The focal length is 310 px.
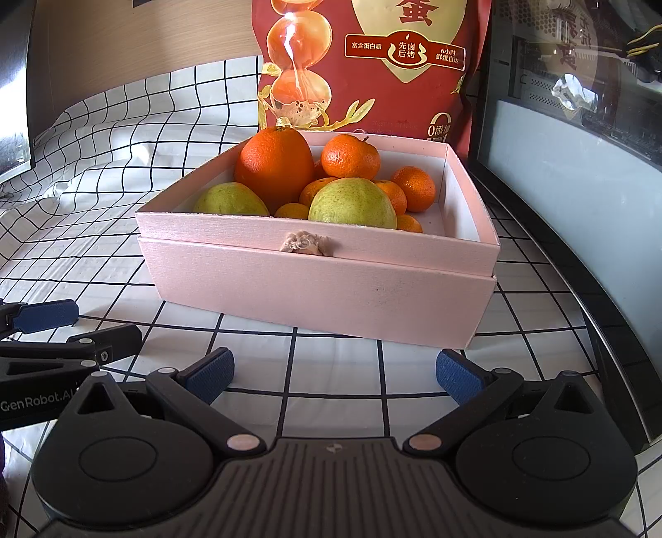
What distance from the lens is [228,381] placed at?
127 millimetres

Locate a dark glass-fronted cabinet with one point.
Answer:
[579, 135]

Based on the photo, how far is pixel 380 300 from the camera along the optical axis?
0.15 metres

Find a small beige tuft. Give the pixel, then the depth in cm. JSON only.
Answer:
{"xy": [305, 243], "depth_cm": 13.7}

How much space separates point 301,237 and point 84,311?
0.612 feet

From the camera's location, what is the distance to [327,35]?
23.3cm

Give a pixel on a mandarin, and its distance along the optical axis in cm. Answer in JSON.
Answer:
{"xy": [351, 157], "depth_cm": 23.0}

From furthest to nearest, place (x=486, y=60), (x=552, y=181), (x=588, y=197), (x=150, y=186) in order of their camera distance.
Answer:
(x=150, y=186)
(x=486, y=60)
(x=552, y=181)
(x=588, y=197)

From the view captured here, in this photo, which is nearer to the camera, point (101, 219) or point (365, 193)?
point (365, 193)

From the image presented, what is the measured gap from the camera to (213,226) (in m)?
0.14

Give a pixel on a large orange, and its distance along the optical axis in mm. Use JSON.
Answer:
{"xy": [274, 164], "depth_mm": 230}

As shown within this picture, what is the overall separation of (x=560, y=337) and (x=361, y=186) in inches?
6.51

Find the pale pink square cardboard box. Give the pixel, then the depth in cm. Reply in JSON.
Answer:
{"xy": [314, 289], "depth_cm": 15.0}

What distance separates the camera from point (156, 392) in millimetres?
70

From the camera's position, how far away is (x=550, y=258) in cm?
18.9

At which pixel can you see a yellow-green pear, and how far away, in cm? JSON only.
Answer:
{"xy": [351, 205], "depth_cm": 17.7}

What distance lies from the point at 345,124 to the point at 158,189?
26.2 centimetres

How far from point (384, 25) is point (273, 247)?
0.25 m

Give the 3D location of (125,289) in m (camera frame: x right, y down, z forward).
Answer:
(-0.160, 0.007, 0.198)

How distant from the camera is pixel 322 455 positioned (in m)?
0.05

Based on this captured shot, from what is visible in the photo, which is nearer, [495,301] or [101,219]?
[495,301]

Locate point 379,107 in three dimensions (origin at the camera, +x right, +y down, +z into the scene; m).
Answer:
(0.044, -0.167, 0.264)

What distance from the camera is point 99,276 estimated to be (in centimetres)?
21.1
